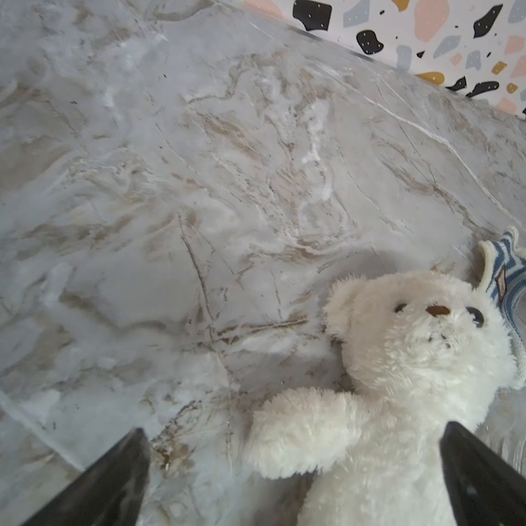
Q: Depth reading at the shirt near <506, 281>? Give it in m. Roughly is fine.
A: 0.36 m
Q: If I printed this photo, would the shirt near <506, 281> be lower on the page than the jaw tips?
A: no
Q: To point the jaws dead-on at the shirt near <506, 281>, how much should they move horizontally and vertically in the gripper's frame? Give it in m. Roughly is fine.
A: right: 0.26 m, down: 0.08 m
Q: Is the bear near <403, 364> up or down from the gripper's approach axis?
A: down
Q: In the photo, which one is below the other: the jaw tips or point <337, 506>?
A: point <337, 506>
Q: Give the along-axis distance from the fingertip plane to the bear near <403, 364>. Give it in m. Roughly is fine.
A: 0.08 m
